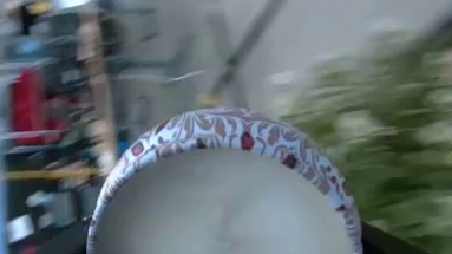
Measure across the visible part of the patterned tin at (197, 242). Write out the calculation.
Actual size ≈ 5.9 cm
Edge pixels: (86, 242), (361, 242)
Size in the image = 361 − 86 = 275 px
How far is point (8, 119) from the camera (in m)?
3.01
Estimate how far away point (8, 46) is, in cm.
307.1
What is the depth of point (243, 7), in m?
2.13
